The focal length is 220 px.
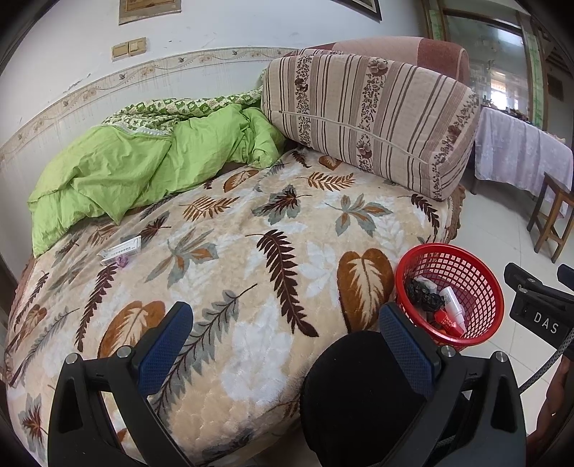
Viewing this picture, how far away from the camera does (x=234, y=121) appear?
2.435ft

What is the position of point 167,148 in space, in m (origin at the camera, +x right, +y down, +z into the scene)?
(-0.415, -0.317, 0.642)

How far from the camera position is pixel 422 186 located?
1.560 feet

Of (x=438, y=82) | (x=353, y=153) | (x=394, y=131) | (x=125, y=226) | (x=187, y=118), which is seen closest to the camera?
(x=438, y=82)

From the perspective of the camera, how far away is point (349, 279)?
0.318m

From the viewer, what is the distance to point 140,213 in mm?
563

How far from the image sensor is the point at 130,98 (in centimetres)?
65.2

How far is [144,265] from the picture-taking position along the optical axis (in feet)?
1.263

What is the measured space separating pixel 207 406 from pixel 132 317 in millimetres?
194

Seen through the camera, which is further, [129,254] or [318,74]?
[318,74]

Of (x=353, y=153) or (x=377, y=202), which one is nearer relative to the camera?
(x=377, y=202)

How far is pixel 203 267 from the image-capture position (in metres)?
0.369

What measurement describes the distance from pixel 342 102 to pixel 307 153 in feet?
1.077

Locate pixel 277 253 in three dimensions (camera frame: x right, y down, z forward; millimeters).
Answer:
(-15, 24, 374)

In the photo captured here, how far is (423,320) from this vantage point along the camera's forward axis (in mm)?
228

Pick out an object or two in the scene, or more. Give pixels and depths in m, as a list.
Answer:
- small white box (120,250): 0.405 m
- green duvet (144,168): 0.579 m
- striped bolster (370,119): 0.514 m

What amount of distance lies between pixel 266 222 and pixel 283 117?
1.664 ft

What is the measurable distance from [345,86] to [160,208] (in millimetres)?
655
